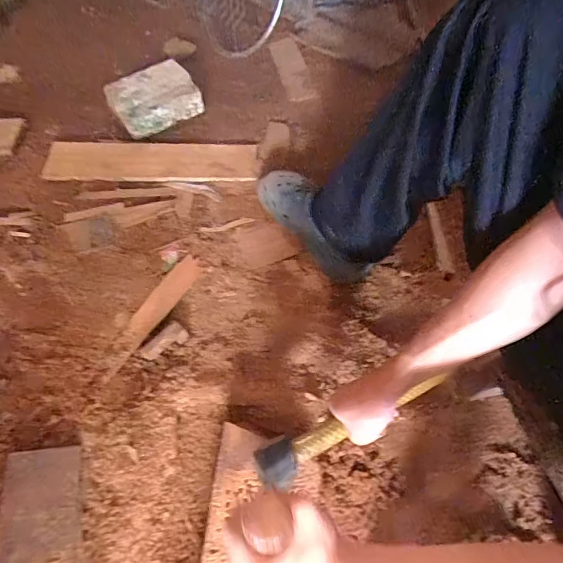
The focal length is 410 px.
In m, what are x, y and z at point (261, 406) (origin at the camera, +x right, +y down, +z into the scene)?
(-0.029, 0.179, 0.591)

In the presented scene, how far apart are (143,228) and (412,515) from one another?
62.1cm

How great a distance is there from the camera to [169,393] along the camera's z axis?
592mm

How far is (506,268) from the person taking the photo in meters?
0.380

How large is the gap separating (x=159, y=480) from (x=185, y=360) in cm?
17.0

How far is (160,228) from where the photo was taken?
754 mm

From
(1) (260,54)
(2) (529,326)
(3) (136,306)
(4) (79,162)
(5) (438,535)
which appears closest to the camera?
(2) (529,326)

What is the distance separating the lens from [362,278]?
0.756 m

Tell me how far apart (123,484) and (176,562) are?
4.38 inches

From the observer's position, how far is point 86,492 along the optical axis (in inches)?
20.23

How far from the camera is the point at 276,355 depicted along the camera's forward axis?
64.2 centimetres

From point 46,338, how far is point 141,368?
0.545 ft

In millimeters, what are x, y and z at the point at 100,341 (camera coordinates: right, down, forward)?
(-284, 94, 649)

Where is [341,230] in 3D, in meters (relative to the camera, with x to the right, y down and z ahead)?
(0.110, -0.094, 0.760)

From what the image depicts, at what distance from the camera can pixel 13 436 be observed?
1.836 ft

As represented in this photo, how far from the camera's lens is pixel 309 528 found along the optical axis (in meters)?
0.322

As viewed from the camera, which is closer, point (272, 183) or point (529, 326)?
point (529, 326)

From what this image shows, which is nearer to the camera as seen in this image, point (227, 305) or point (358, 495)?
point (358, 495)

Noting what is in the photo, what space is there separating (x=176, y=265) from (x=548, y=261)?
21.66 inches

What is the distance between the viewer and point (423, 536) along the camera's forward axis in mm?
527

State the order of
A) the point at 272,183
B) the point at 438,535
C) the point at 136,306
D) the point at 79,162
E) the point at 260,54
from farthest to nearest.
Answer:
the point at 260,54
the point at 79,162
the point at 272,183
the point at 136,306
the point at 438,535

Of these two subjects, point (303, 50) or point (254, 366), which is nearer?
point (254, 366)

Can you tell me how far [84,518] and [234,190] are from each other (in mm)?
576
